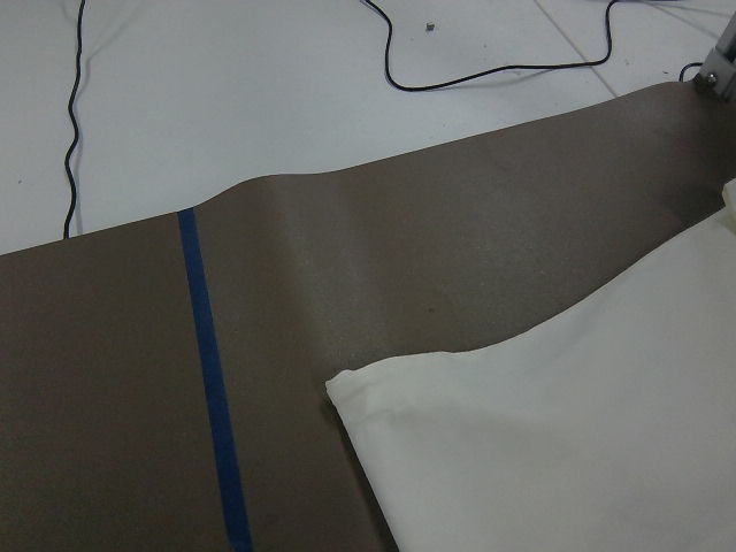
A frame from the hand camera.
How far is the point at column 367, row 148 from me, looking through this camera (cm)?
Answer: 50.6 centimetres
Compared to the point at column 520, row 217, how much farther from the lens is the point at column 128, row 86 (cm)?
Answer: 23.8 centimetres
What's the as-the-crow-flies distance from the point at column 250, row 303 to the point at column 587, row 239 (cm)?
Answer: 19.9 centimetres
